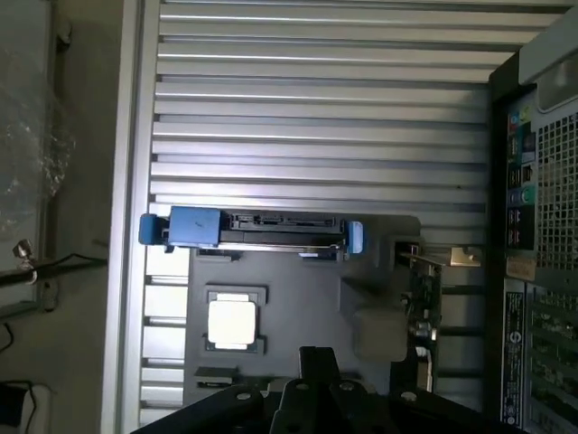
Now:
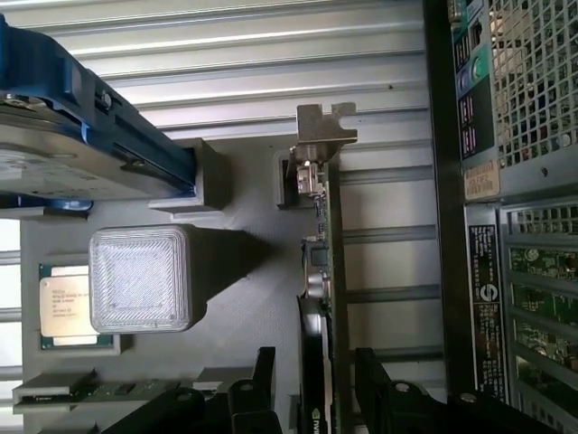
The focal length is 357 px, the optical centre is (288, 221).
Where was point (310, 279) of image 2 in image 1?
[419, 325]
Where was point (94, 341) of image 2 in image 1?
[244, 347]
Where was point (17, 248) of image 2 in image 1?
[182, 274]
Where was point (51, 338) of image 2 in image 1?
[214, 343]
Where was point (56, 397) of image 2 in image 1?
[221, 384]
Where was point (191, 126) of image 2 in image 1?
[316, 199]
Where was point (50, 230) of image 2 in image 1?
[210, 265]
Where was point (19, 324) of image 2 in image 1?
[183, 329]
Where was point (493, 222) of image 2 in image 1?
[522, 291]
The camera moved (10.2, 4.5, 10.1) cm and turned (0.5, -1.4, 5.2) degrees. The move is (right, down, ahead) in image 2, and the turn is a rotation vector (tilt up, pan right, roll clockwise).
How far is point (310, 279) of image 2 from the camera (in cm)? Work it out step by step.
Same point in image 1: (419, 325)
Lens distortion: small
With the camera's turn undone = (419, 325) rotated by (-0.5, 1.4, -5.2) degrees = (438, 317)
Disparity in x = 438 − 310 = 128 px
Pixels from centre = 438 − 288 = 150 px
Depth = (focal length × move right − pixels from centre × move ahead) ÷ disparity = (357 × 10.2 − 150 × 10.1) ÷ 128 = (3641.4 − 1515) ÷ 128 = 2126.4 ÷ 128 = 16.6 cm
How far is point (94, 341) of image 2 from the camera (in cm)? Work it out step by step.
Same point in image 1: (244, 347)
Lens distortion: small
With the camera's turn undone = (244, 347) rotated by (-0.5, 1.4, -5.2) degrees = (264, 353)
Disparity in x = 264 − 94 = 170 px
Pixels from centre = 264 − 288 = -24 px
Depth = (focal length × move right − pixels from centre × move ahead) ÷ disparity = (357 × 10.2 − (-24) × 10.1) ÷ 170 = (3641.4 − (-242.4)) ÷ 170 = 3883.8 ÷ 170 = 22.8 cm
